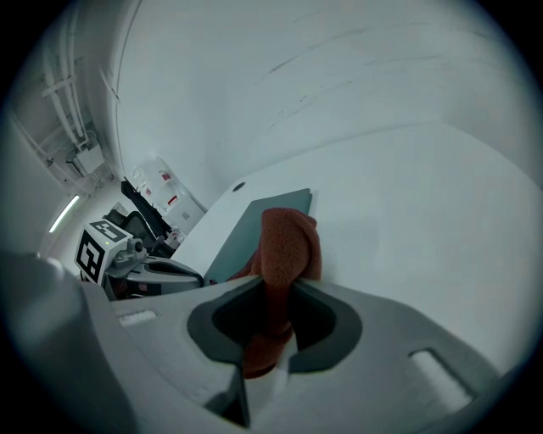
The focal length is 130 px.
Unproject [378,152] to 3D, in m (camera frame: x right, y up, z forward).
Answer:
(0.254, 0.145, 0.233)

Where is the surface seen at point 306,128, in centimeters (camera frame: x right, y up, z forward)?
(12.8, 30.8, 40.5)

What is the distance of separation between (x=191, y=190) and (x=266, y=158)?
872mm

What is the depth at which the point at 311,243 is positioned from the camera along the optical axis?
0.336 ft

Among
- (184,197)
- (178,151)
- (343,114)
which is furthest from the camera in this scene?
(184,197)

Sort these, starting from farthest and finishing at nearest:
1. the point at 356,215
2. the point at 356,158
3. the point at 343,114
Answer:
the point at 343,114, the point at 356,158, the point at 356,215

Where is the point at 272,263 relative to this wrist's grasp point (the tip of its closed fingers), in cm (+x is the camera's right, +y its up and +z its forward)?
(0.8, 1.4, -1.0)

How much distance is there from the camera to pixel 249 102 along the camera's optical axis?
403mm

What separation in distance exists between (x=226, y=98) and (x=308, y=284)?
66.8cm

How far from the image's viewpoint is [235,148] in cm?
57.9

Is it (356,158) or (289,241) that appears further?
(356,158)

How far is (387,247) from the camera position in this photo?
0.113 m

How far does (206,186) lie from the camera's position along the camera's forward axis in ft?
2.994

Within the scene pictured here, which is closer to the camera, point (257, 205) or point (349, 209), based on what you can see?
point (349, 209)

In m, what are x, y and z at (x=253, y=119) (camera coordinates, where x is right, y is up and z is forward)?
(-0.073, 0.380, 0.450)

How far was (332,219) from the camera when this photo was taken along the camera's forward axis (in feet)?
0.609

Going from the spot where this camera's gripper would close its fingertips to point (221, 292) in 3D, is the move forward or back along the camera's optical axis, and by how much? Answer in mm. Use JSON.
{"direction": "back", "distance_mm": 35}

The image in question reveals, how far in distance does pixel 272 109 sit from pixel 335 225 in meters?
0.470

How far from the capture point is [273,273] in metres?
0.095

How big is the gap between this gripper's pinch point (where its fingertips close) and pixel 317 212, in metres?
0.147

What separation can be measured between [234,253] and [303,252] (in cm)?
16.4

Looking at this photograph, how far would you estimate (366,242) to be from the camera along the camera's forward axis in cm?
13.2

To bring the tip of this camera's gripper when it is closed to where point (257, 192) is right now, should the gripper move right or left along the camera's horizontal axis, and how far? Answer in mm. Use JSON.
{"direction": "left", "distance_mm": 37}

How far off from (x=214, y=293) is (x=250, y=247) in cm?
14.9

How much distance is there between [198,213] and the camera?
1.205 meters

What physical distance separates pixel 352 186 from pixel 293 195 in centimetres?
11.5
